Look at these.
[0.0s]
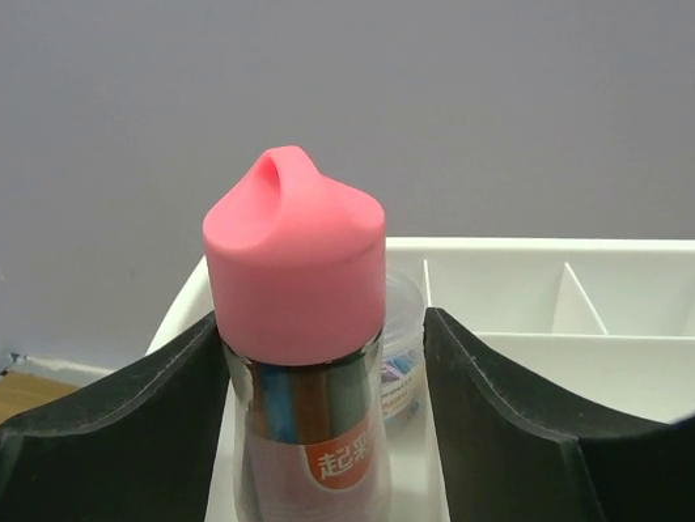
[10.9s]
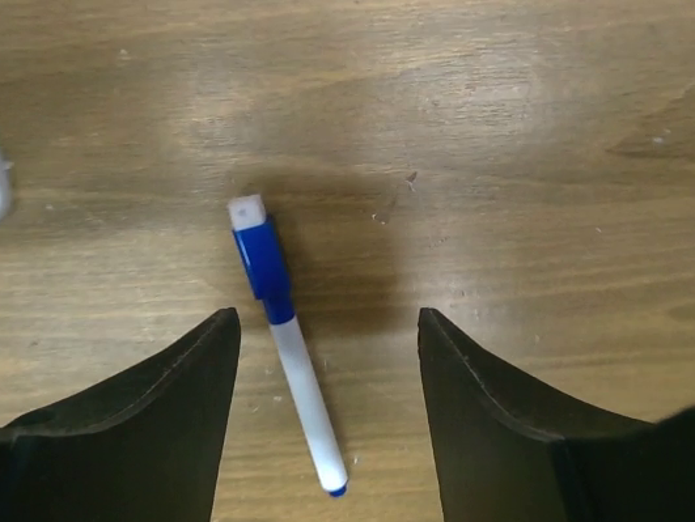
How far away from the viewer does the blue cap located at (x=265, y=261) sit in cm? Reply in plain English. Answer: Estimated at 15cm.
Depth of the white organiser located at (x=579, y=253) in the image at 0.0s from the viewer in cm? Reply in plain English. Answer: Looks like 21cm.
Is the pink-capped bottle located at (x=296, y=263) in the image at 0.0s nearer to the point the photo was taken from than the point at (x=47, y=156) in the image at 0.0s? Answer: Yes
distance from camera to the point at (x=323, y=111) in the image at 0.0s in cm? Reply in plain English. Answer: 36cm.
